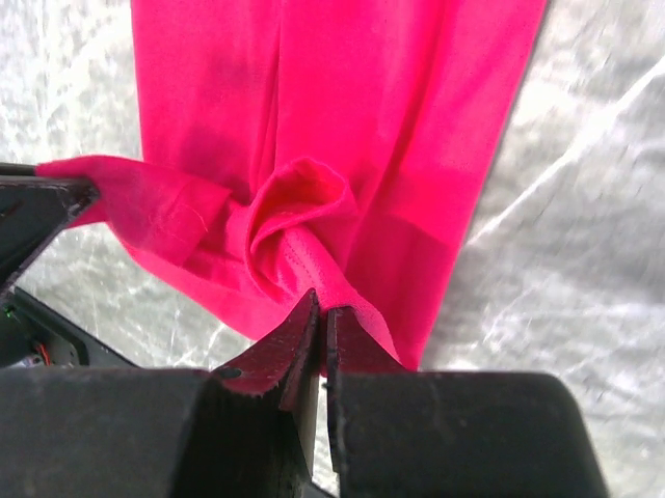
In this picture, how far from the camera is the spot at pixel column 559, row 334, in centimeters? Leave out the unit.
18.5

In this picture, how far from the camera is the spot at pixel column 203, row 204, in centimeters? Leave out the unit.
21.3

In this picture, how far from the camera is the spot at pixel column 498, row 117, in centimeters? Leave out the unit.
15.8

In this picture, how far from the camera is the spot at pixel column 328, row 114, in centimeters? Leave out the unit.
18.4

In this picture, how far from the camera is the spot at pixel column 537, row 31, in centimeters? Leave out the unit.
14.5

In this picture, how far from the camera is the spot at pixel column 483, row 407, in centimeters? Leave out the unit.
3.2

